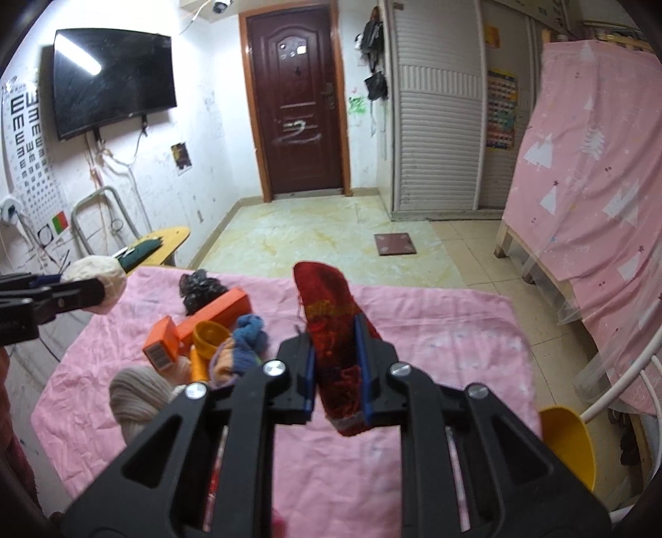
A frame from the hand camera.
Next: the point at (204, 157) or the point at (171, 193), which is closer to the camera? The point at (171, 193)
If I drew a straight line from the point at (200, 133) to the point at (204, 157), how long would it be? About 0.22m
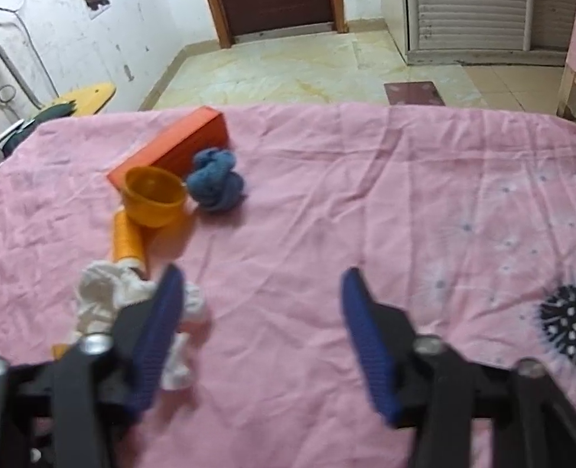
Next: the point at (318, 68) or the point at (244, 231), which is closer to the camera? The point at (244, 231)
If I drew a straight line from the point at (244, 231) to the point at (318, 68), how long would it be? About 1.94m
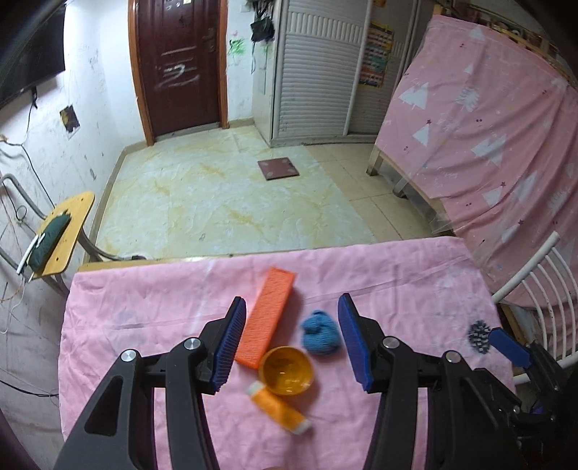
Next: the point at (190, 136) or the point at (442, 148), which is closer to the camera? The point at (442, 148)
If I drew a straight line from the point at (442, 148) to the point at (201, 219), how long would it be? About 1.56m
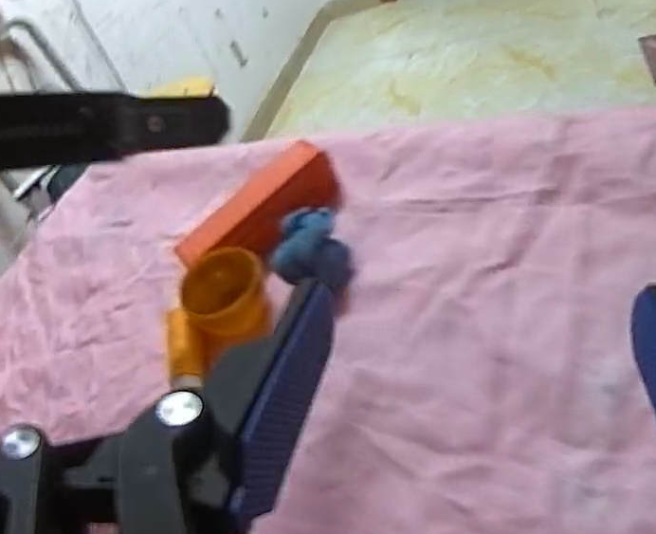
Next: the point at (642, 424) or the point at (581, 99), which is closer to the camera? The point at (642, 424)
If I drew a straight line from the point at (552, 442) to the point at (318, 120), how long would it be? About 1.90m
